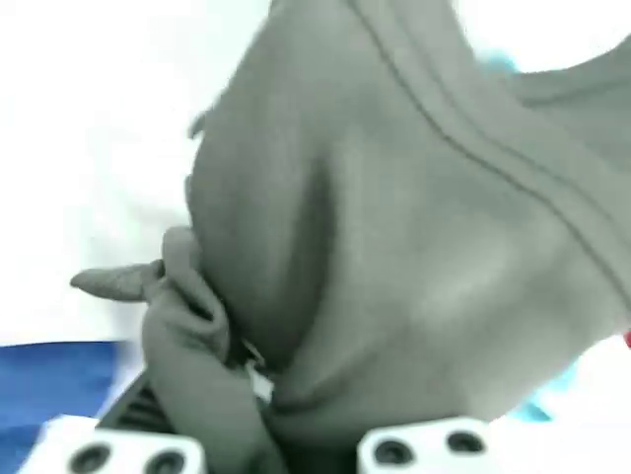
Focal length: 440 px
The depth of the surface at <622, 408> exceeds that of the surface at <132, 417> by 16.8 centimeters.
The distance from the camera to the surface at <152, 212> is 23.1 centimeters.
The surface at <104, 259> appears at a camera distance of 23.5 centimeters.
